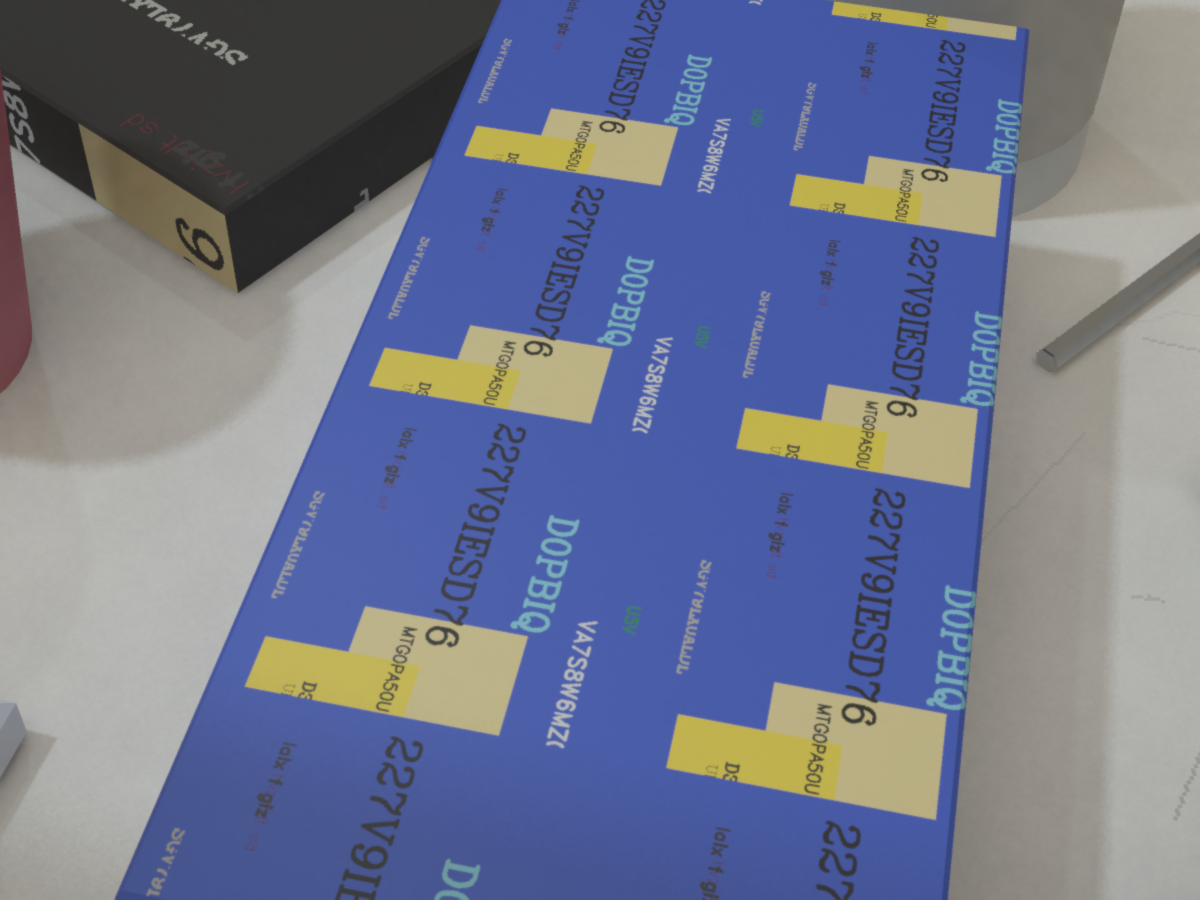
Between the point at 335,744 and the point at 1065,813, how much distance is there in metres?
0.125

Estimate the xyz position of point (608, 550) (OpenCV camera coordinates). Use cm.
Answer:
(0.1, 1.3, 24.6)

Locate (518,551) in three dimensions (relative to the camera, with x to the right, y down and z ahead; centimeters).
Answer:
(-1.1, 1.4, 24.6)

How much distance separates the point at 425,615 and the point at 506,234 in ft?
0.246

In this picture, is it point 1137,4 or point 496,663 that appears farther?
point 1137,4

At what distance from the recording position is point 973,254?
28.8cm

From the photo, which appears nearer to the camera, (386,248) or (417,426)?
(417,426)

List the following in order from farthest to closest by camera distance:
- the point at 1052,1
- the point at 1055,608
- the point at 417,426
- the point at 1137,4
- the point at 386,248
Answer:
the point at 1137,4, the point at 386,248, the point at 1052,1, the point at 1055,608, the point at 417,426

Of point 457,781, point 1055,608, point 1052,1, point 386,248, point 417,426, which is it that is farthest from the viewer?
point 386,248

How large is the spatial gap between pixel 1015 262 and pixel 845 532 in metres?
0.145

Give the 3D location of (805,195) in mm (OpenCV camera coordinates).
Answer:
(33, -41, 296)

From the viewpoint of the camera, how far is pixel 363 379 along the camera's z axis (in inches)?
10.50

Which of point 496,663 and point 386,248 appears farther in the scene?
point 386,248

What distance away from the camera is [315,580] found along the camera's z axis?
0.242m

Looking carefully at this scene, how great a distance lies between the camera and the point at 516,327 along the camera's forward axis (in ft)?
0.901

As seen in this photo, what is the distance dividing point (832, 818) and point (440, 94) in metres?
0.211

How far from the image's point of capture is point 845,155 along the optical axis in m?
0.303

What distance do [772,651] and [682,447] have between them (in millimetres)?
37

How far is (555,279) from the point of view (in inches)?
11.09

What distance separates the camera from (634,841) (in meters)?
0.217

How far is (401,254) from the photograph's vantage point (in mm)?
285

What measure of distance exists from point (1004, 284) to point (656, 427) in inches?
2.48

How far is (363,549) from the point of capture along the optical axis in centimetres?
24.6
